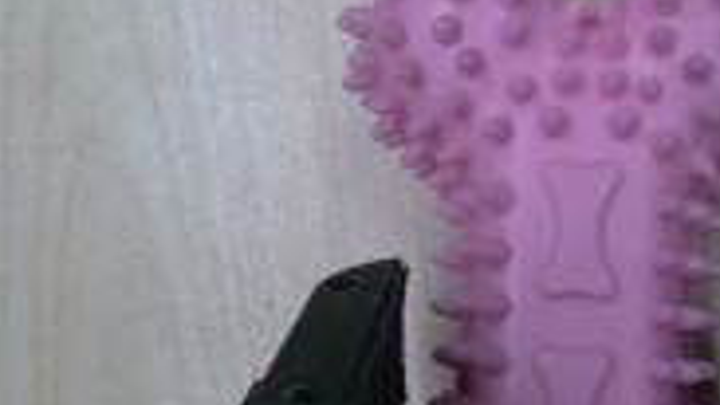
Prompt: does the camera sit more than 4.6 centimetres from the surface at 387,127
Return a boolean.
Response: True

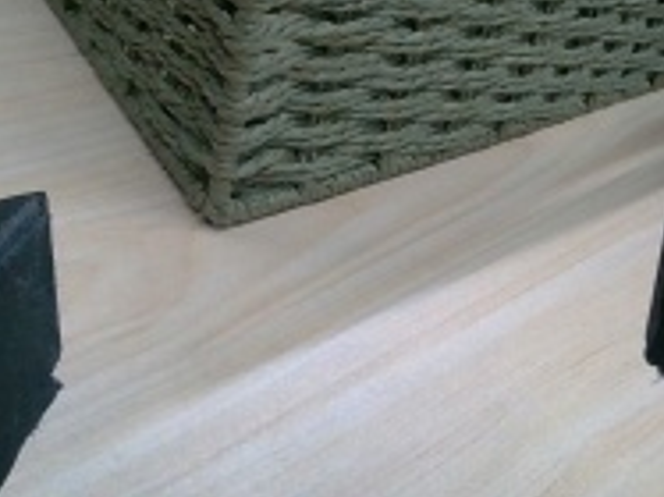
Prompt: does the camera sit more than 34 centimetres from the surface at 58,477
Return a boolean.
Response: False

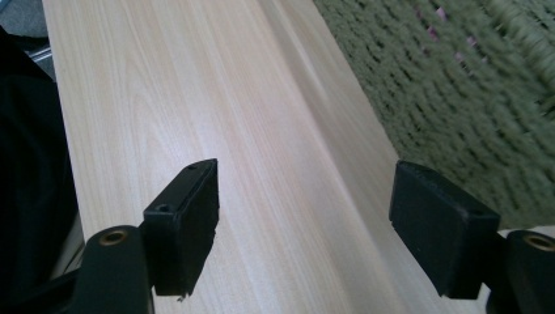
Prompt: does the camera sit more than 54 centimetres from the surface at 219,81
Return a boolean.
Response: False

